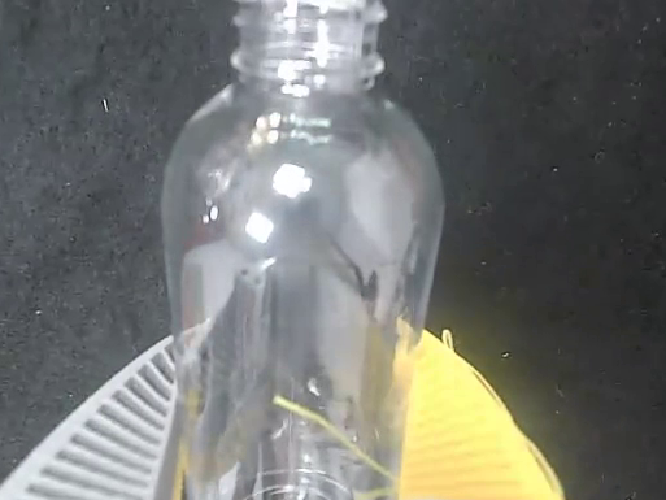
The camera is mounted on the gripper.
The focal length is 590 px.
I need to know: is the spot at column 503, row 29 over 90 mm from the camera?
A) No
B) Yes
B) Yes
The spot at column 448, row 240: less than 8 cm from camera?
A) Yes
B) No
B) No
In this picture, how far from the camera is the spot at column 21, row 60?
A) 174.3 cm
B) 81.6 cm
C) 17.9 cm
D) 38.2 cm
C) 17.9 cm
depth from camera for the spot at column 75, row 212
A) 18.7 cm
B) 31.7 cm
A) 18.7 cm
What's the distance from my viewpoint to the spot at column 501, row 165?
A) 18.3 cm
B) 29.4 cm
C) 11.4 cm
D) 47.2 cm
A) 18.3 cm
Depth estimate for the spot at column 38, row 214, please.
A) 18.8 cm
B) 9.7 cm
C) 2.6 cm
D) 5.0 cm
A) 18.8 cm
